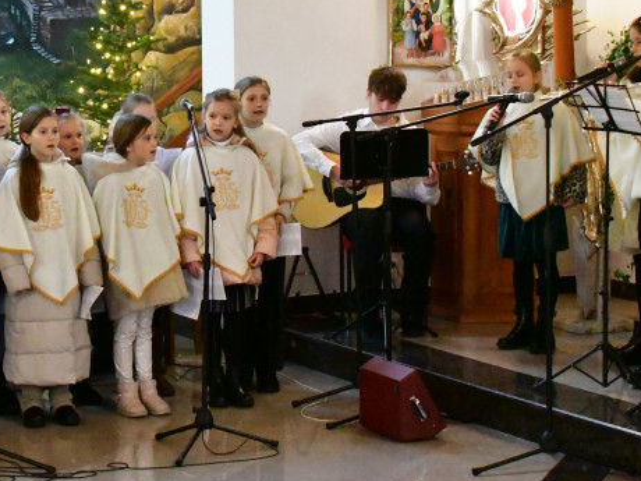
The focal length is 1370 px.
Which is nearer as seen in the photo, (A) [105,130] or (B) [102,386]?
(B) [102,386]

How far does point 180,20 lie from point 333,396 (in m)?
5.77

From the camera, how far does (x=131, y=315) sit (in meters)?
6.53

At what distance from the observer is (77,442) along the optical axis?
6.07 metres

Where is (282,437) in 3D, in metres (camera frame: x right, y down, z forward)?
(-0.17, 0.89, 6.21)

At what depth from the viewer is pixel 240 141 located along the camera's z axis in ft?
22.2

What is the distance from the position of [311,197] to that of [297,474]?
272 centimetres

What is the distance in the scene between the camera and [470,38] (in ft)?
29.5

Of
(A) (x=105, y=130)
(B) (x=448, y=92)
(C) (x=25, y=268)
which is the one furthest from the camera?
(A) (x=105, y=130)

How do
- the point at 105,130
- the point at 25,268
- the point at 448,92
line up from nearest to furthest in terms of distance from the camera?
the point at 25,268
the point at 448,92
the point at 105,130

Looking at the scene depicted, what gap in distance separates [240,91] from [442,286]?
1.86 m

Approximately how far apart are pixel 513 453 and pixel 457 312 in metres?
2.16

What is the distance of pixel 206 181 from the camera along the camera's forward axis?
5.75m

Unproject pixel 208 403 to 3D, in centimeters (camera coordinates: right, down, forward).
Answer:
(-51, 74, 622)

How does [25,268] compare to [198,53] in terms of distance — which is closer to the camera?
[25,268]

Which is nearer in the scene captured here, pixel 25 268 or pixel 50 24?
pixel 25 268

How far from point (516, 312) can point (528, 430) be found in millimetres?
1622

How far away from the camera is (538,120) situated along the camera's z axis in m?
7.19

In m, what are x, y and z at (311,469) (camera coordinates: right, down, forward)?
(-0.04, 0.94, 5.70)

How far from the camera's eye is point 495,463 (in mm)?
5743

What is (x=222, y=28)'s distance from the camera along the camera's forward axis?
27.9 feet

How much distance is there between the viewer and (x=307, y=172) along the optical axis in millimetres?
7648

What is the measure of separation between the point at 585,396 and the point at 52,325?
2.43 m
